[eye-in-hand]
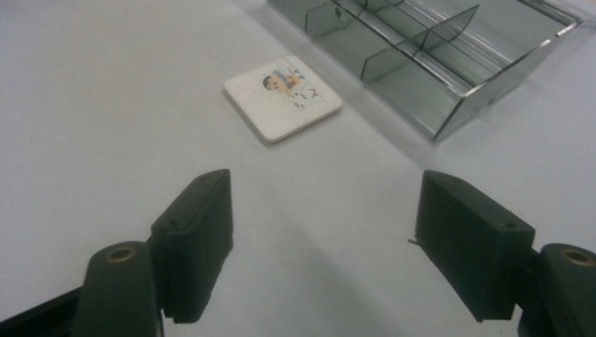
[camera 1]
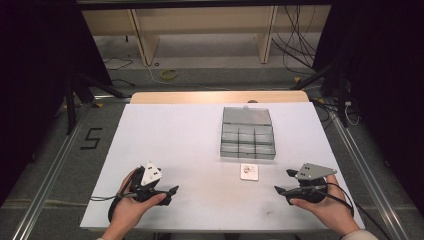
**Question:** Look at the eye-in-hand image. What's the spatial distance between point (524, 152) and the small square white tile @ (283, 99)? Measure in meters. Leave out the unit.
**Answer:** 0.158

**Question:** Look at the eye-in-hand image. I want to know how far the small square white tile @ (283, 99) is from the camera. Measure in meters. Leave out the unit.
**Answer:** 0.196

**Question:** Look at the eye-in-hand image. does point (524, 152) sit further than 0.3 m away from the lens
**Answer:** no

